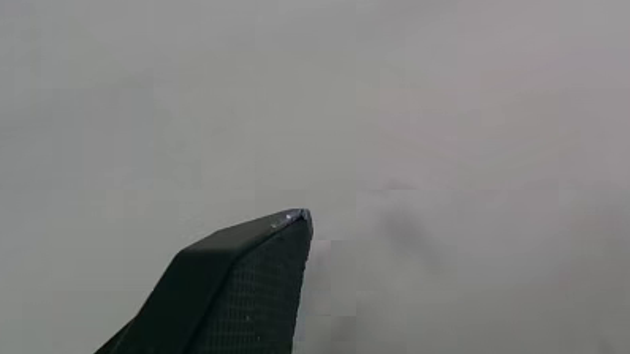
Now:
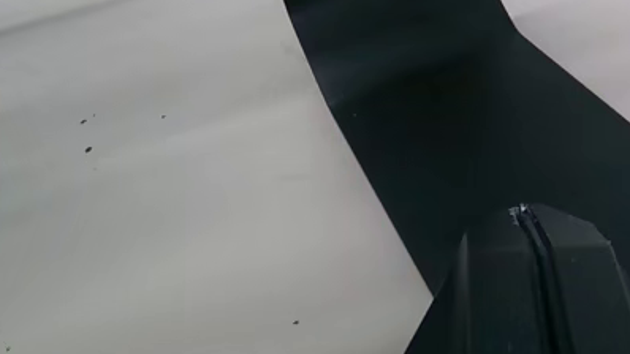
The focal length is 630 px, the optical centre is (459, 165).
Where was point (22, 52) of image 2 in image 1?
out of view
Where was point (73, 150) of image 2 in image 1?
out of view
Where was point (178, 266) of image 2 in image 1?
out of view
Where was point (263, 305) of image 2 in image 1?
out of view
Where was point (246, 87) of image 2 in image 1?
out of view
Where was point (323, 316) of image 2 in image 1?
out of view
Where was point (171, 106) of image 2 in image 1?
out of view
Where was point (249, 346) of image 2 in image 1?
out of view
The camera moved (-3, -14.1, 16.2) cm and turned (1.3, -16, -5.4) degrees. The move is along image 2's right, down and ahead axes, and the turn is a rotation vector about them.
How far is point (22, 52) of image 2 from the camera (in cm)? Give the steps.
Same point in image 1: out of view, so can't triangulate
Depth by eye: about 19.9 cm
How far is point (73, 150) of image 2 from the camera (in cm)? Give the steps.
Same point in image 1: out of view, so can't triangulate
Depth by eye: about 15.9 cm
